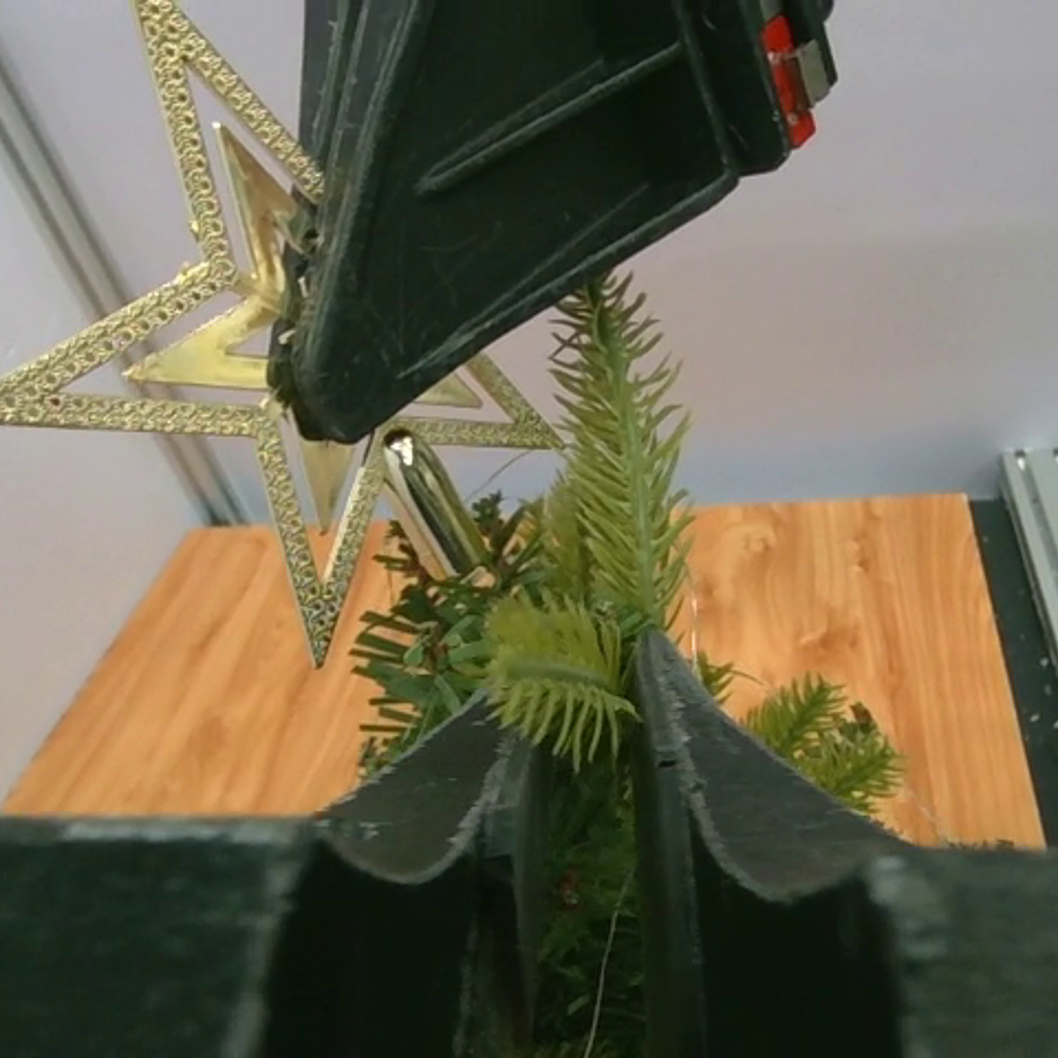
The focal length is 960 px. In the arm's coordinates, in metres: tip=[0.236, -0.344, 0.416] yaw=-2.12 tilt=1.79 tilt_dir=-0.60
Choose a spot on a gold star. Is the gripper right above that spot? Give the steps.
Gold star: pixel (206, 358)
Spot straight below the gripper: (594, 649)
Offset right in the image ≈ -0.038 m
Offset up in the image ≈ 0.003 m
Image right, in the arm's axes = (cos(yaw), sin(yaw)) = (cos(-2.12), sin(-2.12)) = (-0.522, -0.853)
Image up, in the arm's axes = (-sin(yaw), cos(yaw)) = (0.853, -0.522)
Move = offset right * image right + offset up * image up = -0.038 * (-0.522, -0.853) + 0.003 * (0.853, -0.522) = (0.022, 0.031) m
Target = tip + move = (0.236, -0.344) + (0.022, 0.031) = (0.258, -0.313) m
Length of the move = sqrt(0.022^2 + 0.031^2) = 0.038 m
Lined up (within 0.02 m)? 0.038 >= 0.02, so no
